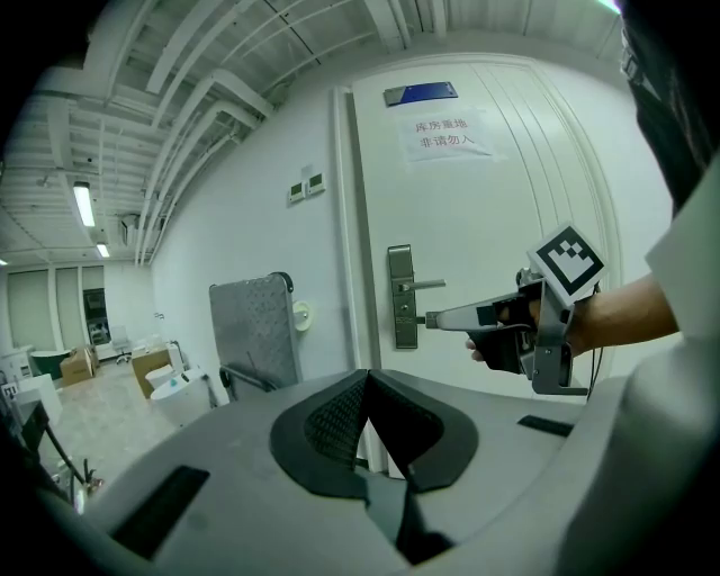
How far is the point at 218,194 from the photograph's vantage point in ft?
3.15

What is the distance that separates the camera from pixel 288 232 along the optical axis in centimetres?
71.7

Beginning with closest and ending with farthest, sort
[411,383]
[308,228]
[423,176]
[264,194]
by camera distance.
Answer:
[411,383] → [423,176] → [308,228] → [264,194]

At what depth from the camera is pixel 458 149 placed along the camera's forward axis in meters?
0.42

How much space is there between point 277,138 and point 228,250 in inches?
29.36

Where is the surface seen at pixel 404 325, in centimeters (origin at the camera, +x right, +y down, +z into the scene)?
(12.8, 12.0, 52.4)

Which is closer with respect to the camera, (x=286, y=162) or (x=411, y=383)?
(x=411, y=383)

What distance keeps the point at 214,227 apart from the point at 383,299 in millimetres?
1348

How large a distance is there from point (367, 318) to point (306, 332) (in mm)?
305

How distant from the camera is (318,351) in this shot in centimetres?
69.9

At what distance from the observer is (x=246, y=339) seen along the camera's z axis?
61.0 cm

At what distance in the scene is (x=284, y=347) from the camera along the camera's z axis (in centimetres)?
53.0

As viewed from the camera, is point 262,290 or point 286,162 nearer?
point 262,290

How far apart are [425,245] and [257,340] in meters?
0.70

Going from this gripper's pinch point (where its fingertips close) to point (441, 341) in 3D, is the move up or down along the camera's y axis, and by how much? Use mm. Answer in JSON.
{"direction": "down", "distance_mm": 115}

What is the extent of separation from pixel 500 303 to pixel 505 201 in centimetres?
48.2

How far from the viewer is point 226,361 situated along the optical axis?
702 millimetres

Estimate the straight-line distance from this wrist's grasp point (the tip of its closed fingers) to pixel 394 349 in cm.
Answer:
47.1

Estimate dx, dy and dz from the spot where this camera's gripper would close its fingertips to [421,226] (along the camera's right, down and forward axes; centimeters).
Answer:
(16.8, -24.3, 38.2)

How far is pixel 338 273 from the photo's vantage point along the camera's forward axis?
638 millimetres

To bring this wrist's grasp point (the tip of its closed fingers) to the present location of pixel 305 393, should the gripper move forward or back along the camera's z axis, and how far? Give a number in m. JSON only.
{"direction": "back", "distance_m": 0.034}

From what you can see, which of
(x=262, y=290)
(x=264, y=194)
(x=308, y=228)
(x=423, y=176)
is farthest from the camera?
(x=264, y=194)

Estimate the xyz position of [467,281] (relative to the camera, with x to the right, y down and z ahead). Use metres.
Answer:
(0.307, -0.019, 0.460)

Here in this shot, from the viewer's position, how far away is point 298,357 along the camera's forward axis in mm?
532

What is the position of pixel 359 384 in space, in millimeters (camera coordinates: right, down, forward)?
(-3, 56, 91)

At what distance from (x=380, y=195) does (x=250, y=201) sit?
797mm

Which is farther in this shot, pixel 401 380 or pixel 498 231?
pixel 498 231
